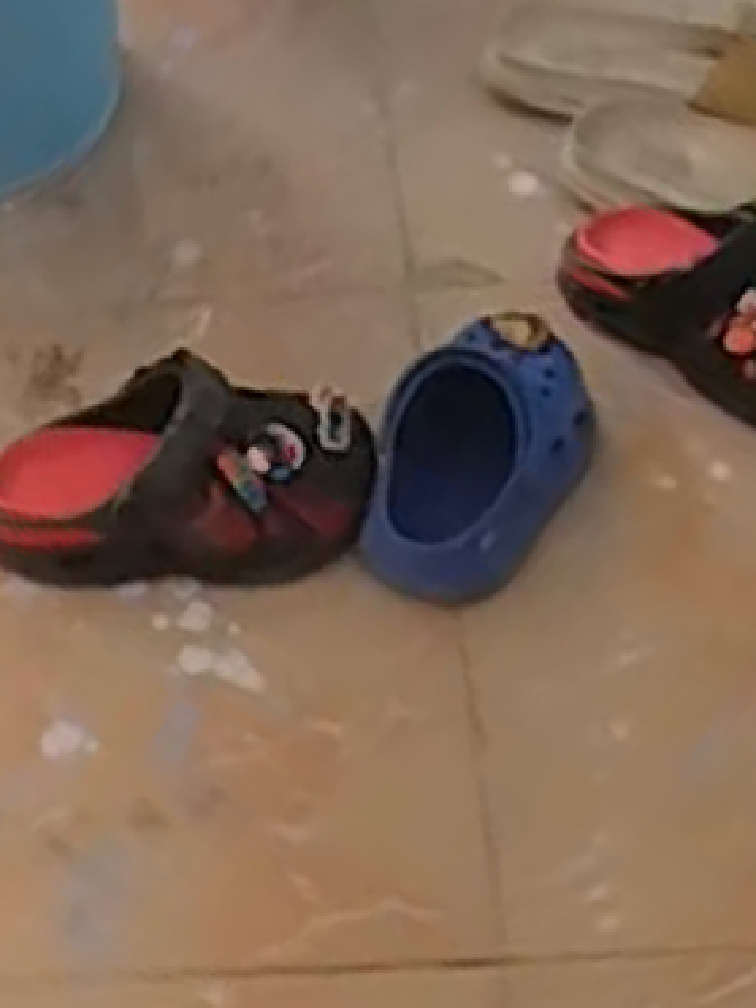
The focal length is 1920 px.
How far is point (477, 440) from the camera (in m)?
0.851
